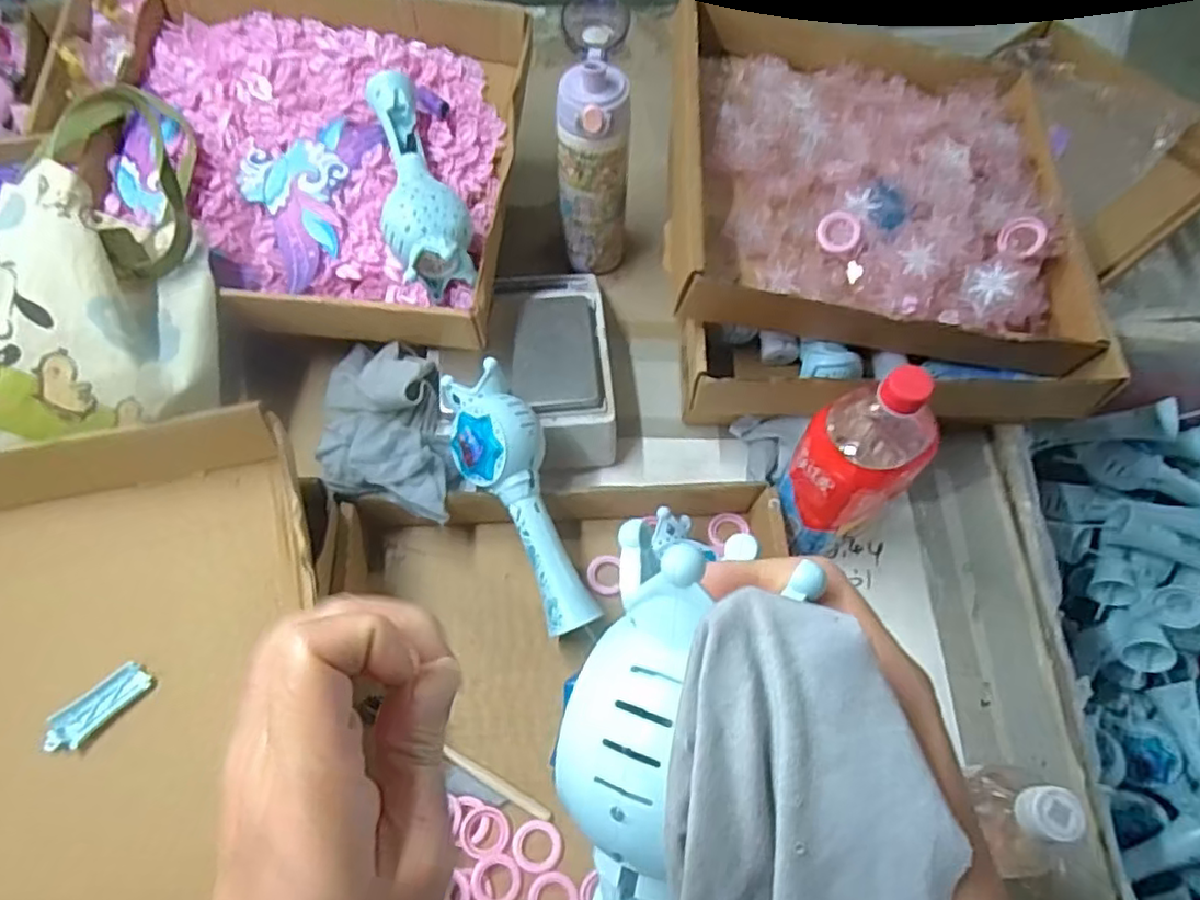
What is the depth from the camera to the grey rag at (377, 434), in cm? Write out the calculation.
Opposite edges: (394, 343), (394, 504)
Physical size parallel to the image plane ≈ 14.3 cm
Apparent size = 504 − 343 = 161 px
Focal length ≈ 730 px
Distance = focal length × physical size / apparent size = 730 × 14.3 / 161 = 64.8 cm
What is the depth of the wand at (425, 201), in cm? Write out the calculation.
Opposite edges: (378, 72), (471, 285)
Physical size parallel to the image plane ≈ 22.0 cm
Apparent size = √((471 − 378)² + (285 − 72)²) = 232 px
Distance = focal length × physical size / apparent size = 730 × 22.0 / 232 = 69.2 cm
